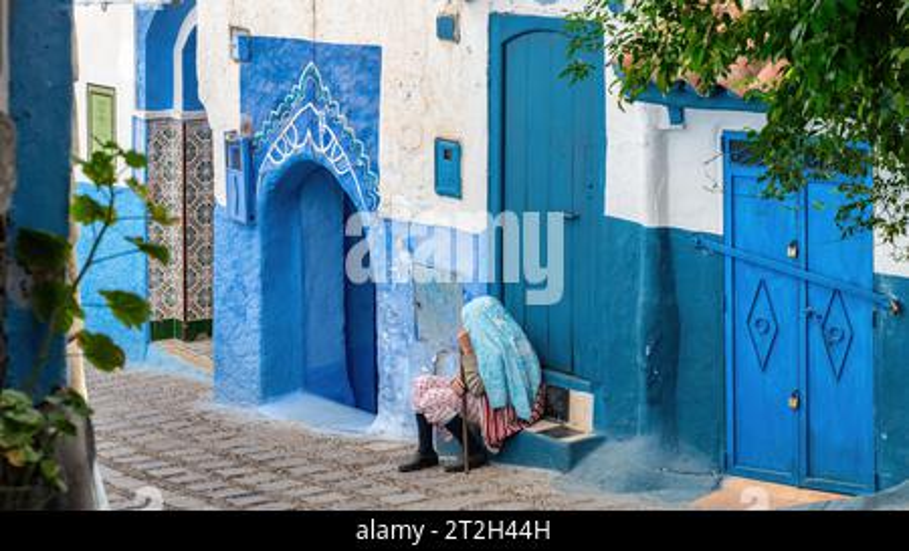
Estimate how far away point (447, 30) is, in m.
13.91
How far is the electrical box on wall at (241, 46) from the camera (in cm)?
1610.9
